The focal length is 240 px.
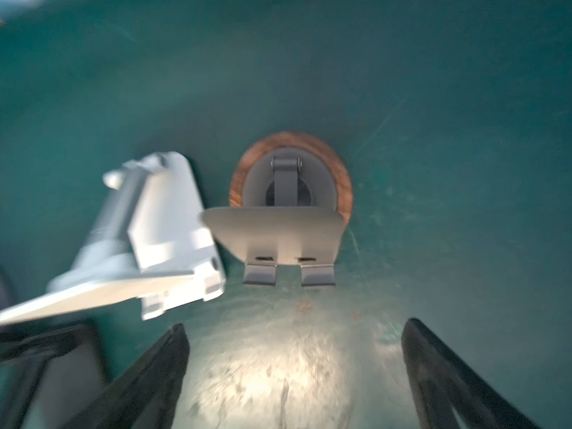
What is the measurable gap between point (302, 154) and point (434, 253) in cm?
11.8

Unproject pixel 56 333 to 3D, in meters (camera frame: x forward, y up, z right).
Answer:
(0.216, -0.093, -0.195)

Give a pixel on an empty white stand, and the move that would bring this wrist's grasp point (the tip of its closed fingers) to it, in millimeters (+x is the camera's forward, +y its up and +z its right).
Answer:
[164, 238], offset (96, 27, -96)

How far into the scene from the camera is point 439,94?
162 millimetres

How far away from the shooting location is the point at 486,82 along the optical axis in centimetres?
15.7

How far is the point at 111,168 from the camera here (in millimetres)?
203

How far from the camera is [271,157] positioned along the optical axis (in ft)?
0.583

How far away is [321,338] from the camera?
0.196m

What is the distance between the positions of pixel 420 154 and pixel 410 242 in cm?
6.0

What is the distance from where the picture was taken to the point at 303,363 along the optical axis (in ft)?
0.659

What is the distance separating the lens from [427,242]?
17.6cm

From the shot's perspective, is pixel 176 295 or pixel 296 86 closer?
pixel 296 86

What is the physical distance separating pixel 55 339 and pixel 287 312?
191 millimetres

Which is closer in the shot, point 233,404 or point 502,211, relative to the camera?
point 502,211

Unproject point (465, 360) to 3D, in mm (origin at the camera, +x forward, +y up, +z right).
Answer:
(184, -101, 134)

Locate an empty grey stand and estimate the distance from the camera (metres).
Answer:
(280, 230), 0.116 metres

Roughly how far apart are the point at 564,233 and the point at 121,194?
29.9 cm

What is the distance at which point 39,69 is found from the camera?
0.201 metres
